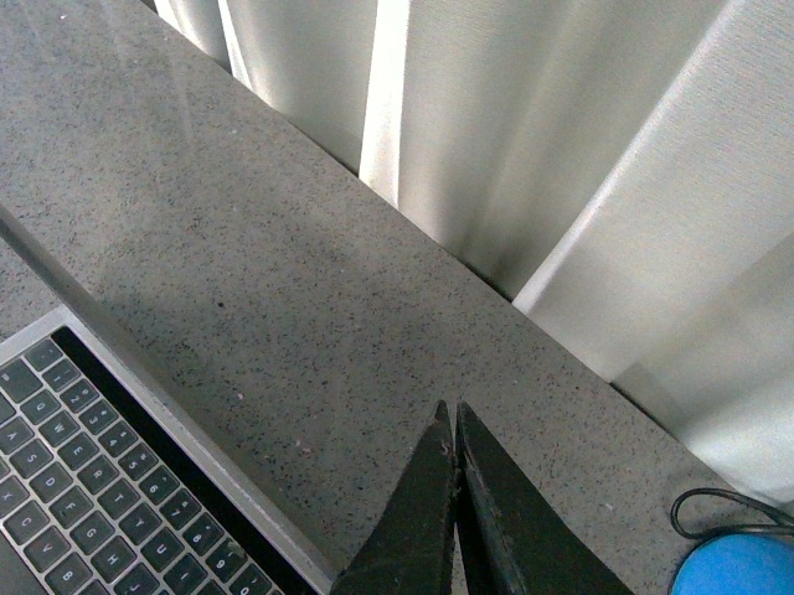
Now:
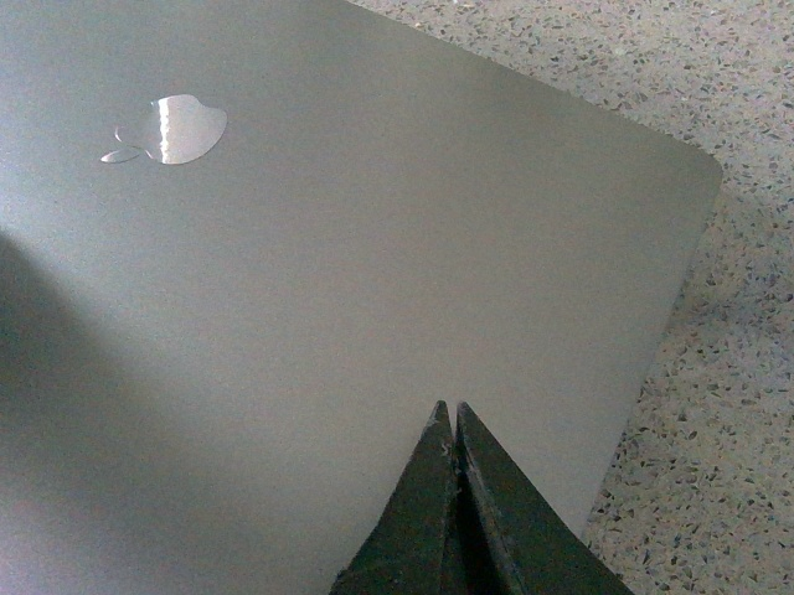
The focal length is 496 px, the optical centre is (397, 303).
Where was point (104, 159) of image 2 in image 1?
out of view
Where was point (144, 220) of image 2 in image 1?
out of view
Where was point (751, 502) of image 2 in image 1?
out of view
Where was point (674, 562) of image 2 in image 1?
out of view
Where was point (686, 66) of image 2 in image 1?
hidden
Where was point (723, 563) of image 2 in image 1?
out of view
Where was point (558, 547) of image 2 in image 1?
on the gripper
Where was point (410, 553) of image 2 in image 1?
on the gripper
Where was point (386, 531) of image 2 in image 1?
on the gripper
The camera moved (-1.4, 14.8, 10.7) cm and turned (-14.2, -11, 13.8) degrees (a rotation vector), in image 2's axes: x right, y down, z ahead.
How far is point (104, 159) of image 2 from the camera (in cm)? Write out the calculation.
Match in image 1: out of view, so can't triangulate
Depth by eye ≈ 14.5 cm
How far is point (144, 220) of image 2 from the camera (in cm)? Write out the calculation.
Match in image 1: out of view, so can't triangulate
Depth by eye ≈ 13.4 cm
